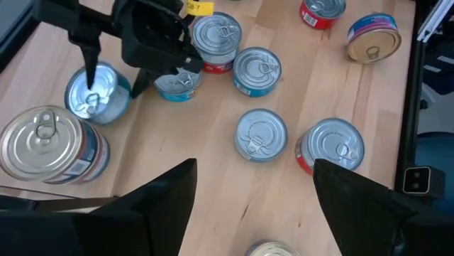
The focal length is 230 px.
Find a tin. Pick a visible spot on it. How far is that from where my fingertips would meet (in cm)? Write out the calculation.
Where the fingertips would meet: pixel (250, 170), depth ≈ 11.0 cm
Tin: pixel (257, 67), depth ≈ 40.5 cm
Forward = object depth − fingertip depth = 40.5 − 11.0 = 29.5 cm
Right of the fingertips ≈ 4.1 cm
Down from the fingertips ≈ -12.9 cm
Distance = √(forward² + right² + down²) = √(29.5² + 4.1² + (-12.9)²) = 32.5 cm
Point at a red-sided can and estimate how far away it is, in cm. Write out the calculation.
Pixel: (320, 11)
Edges: (300, 14), (341, 14)
Apparent size = 341 − 300 = 41 px
Real size ≈ 7.9 cm
Distance from the camera = focal length × real size ÷ apparent size = 230 × 7.9 ÷ 41 = 44.3 cm
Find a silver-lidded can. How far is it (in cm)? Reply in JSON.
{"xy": [98, 105], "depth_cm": 30.6}
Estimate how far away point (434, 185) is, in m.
0.336
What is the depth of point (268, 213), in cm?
36.4
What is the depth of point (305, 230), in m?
0.361
